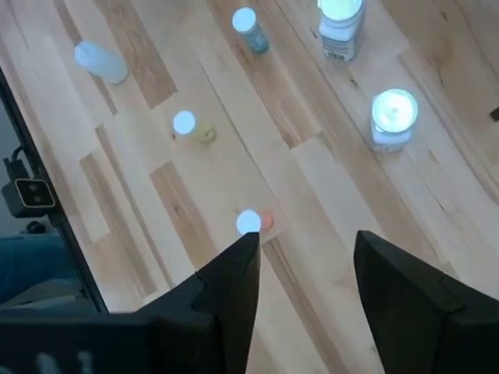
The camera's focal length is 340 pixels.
> Relative to the gripper's current aim, how far over and up or down is the small pale bottle at <98, 60>? Reply in plain English.
Roughly 23.3 cm to the left and 6.1 cm up.
> The small pale-blue translucent bottle at <245, 25>: lateral and vertical shift needed to align the TCP? Reply in plain English.
The offset is 4.5 cm to the left and 9.5 cm up.
